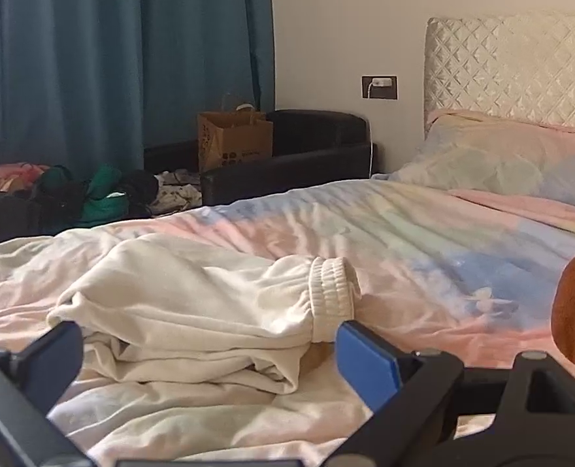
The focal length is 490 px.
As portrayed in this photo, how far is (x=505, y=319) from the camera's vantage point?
0.588 meters

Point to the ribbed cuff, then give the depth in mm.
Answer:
[332,294], 505 mm

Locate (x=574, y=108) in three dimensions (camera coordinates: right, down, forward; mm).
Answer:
(794, -324, 1134)

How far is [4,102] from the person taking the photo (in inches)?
62.39

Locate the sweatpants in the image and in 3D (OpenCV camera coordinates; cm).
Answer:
(202, 323), at (-9.1, 9.8, 51.9)

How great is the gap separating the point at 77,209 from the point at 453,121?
1157mm

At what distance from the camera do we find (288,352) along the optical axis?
1.646ft

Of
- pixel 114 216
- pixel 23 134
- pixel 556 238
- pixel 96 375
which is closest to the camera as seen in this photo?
pixel 96 375

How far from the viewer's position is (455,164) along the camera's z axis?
119.2cm

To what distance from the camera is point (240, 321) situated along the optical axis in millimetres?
533

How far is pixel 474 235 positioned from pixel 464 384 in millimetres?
839

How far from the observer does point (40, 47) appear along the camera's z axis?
1.613 meters

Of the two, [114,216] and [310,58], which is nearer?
[114,216]

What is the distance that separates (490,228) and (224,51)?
162.7 centimetres

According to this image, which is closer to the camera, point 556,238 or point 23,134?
point 556,238

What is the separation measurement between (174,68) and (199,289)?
166.1 centimetres

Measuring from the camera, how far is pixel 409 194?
112.0 cm

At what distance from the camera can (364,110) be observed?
1.901m

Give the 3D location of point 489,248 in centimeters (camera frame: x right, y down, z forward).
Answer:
(35.7, 2.8, 80.6)

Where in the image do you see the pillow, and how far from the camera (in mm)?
(528,170), 1067 mm
